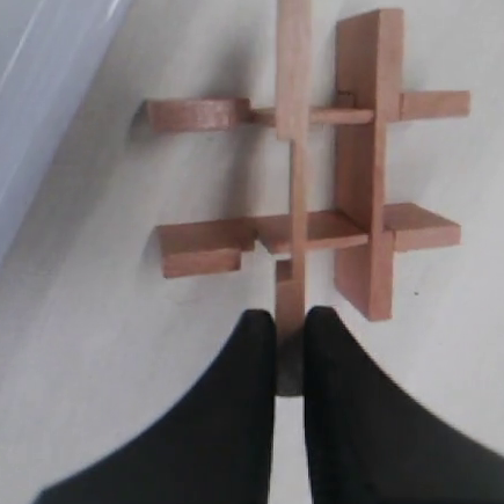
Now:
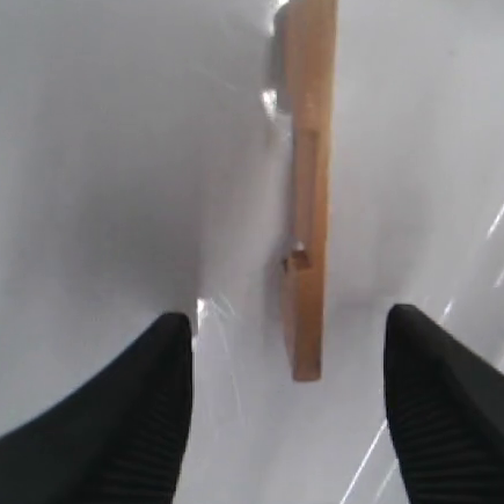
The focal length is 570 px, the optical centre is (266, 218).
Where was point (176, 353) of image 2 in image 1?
on the gripper
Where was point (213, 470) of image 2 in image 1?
out of view
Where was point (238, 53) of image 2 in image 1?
out of view
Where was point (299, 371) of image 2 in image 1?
moved
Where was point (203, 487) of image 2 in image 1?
out of view
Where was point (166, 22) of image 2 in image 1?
out of view
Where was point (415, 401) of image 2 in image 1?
on the gripper
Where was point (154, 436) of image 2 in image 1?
on the gripper
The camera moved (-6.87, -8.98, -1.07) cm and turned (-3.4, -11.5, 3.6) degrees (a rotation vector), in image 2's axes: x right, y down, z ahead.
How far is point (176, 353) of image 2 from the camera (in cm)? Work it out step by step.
Match in image 1: it moves with the camera, so can't triangulate
Depth ~ 10.3 cm
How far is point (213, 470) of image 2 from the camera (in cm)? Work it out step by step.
Match in image 1: out of view, so can't triangulate
Depth ~ 15.0 cm
